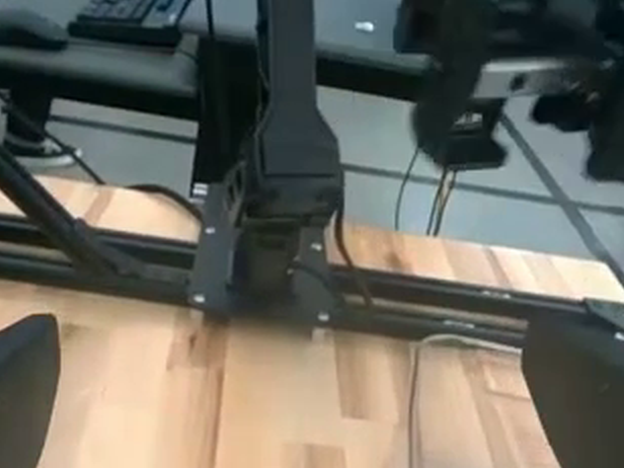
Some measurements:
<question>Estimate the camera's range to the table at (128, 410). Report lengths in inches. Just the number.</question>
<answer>18.4</answer>
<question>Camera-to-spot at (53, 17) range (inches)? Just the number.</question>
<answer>34.6</answer>
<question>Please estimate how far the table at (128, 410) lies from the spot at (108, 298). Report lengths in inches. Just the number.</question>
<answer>4.9</answer>
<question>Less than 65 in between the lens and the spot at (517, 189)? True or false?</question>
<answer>False</answer>
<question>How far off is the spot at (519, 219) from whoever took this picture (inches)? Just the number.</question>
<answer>110.1</answer>
